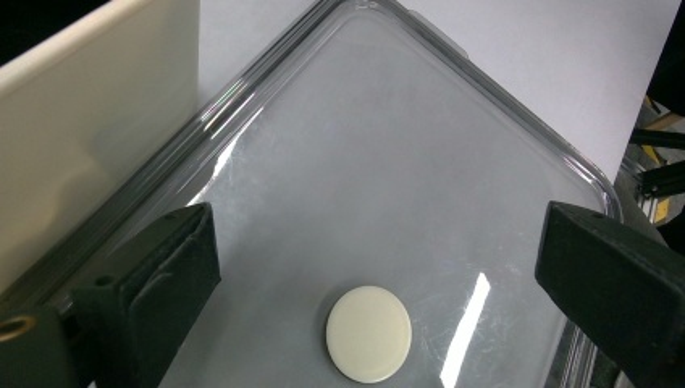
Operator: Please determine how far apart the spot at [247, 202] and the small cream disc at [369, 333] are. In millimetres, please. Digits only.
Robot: 69
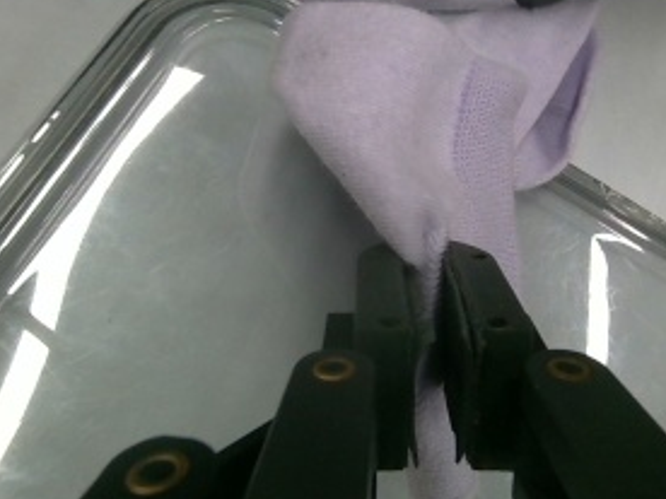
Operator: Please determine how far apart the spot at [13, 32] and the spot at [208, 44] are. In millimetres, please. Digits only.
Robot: 44
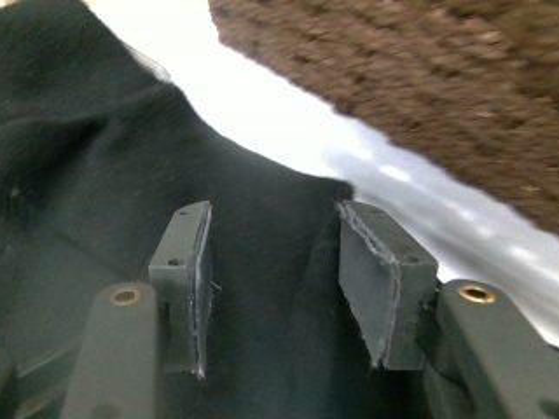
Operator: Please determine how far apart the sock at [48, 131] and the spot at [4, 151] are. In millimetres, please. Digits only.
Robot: 17
